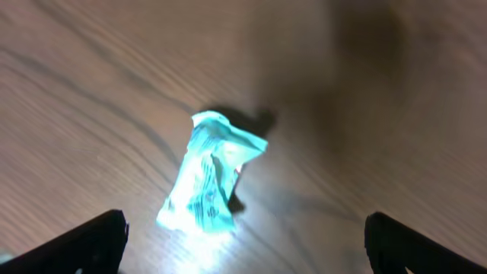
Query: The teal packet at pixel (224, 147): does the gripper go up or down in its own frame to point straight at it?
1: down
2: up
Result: 1
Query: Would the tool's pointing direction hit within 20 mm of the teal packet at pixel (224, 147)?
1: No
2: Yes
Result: 1
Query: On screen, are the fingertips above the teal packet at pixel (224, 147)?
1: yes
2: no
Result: 2
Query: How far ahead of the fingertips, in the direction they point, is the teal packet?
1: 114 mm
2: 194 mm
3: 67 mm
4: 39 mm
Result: 1
